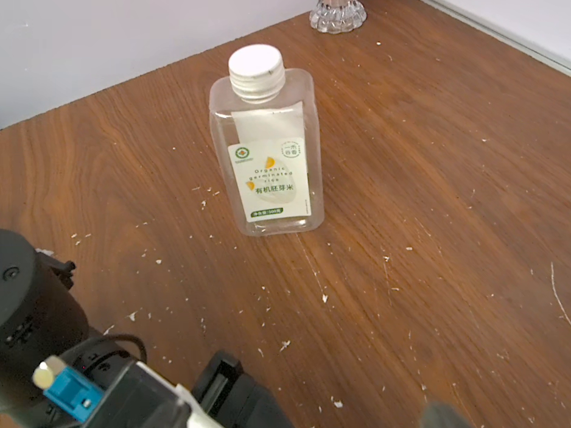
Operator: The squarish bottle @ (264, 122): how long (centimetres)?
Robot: About 15.6cm, I think.
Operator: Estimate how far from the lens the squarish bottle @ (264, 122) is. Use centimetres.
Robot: It's about 30.4cm away.
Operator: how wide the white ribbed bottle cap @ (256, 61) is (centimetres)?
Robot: Maybe 4.0cm.
